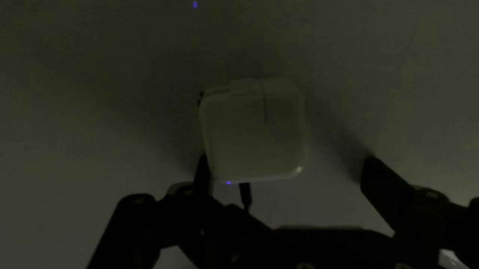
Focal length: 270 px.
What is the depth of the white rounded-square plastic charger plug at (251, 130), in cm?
11.6
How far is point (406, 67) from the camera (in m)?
0.14
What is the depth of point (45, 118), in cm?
14.4
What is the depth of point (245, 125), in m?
0.11
